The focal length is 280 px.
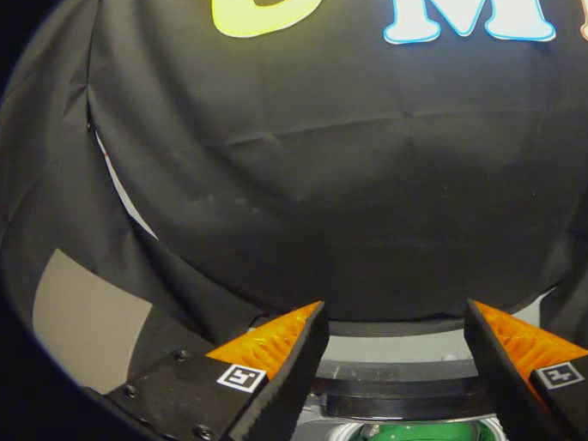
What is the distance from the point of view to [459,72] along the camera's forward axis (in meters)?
0.410

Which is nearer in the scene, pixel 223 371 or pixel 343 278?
pixel 223 371

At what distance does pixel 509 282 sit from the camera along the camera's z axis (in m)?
0.690

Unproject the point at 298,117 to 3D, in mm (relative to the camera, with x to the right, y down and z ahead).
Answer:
(-3, -258, 594)

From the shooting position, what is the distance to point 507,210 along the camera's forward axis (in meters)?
0.554

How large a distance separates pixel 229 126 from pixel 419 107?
448 mm

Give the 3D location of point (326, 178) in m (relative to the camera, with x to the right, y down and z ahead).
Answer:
(0.075, -0.112, 0.659)

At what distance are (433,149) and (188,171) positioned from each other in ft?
2.126

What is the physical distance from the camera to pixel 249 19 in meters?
0.482

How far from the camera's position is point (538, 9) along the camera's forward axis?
0.233m

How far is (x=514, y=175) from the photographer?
1.620 ft

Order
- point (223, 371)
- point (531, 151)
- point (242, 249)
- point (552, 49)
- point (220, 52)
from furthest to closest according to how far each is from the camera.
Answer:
1. point (242, 249)
2. point (220, 52)
3. point (531, 151)
4. point (552, 49)
5. point (223, 371)

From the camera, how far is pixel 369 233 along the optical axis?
71.5cm

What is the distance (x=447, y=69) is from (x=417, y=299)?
2.501 feet

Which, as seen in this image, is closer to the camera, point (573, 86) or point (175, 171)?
point (573, 86)

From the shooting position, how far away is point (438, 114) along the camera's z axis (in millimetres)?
482

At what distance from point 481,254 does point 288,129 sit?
64.3 cm
